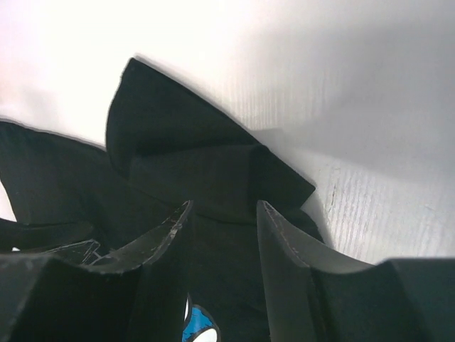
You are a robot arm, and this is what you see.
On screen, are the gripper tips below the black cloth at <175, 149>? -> Yes.
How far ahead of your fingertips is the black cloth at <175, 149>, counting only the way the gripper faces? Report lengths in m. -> Approx. 0.080 m.
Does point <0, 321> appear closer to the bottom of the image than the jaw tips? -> Yes.
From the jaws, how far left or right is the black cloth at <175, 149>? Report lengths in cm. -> My estimate is 4.2 cm left.
